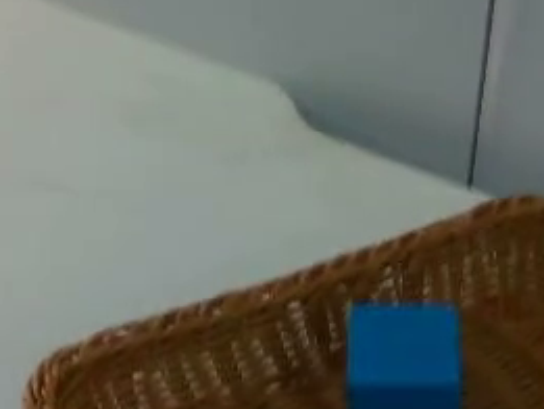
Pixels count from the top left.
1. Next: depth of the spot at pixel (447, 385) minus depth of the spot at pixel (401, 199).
-19.7 cm
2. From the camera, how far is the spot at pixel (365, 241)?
72.4 cm
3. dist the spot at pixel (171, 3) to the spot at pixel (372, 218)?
21.0 cm
